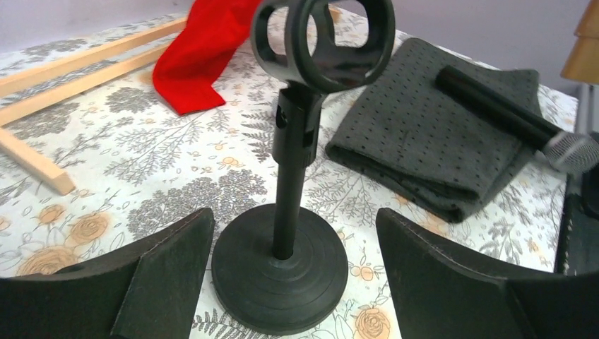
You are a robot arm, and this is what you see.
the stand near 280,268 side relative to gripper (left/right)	left
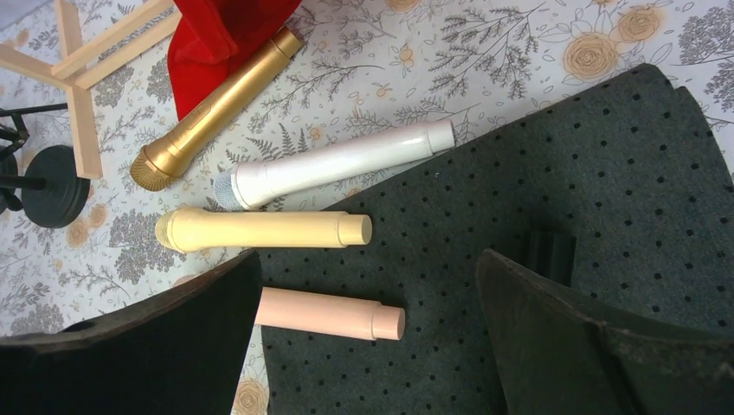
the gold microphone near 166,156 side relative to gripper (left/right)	left
